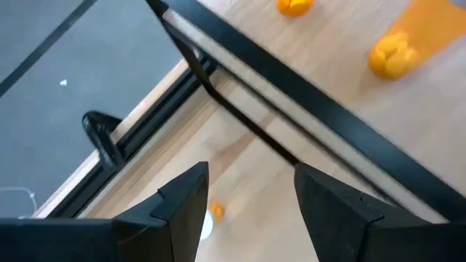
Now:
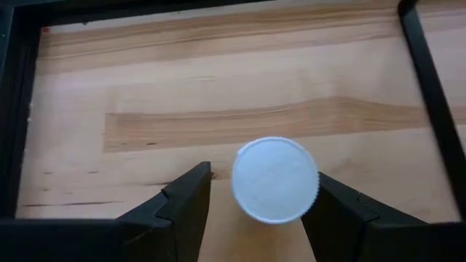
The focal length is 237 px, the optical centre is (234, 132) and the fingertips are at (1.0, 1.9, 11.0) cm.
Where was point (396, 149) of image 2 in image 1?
[252, 156]
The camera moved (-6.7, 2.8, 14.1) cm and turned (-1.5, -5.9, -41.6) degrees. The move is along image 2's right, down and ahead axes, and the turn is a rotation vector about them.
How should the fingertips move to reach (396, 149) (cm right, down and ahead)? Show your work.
Match in image 1: (252, 156)
Lens distortion: small
Corrected for the turn = (252, 156) rotated by (1.5, 5.9, 41.6) degrees = (256, 165)
Disparity in x = 256 - 396 = -140 px
Pixels from centre = 256 - 234 = 22 px
Depth = (focal length * move right - pixels from centre * move ahead) / disparity = (237 * (-6.7) - 22 * 14.1) / (-140) = (-1587.9 - 310.2) / (-140) = -1898.1 / (-140) = 13.6 cm
Right of the camera = (x - centre x) * depth / focal length = (396 - 234) * 13.6 / 237 = 9.3 cm
Down from the camera = (y - centre y) * depth / focal length = (149 - 132) * 13.6 / 237 = 1.0 cm
Offset = (right, down, depth) - fingertips = (9.3, 1.0, 13.6) - (1.0, 1.9, 11.0) = (8.3, -0.9, 2.6) cm
Is that point where the fingertips would close? no
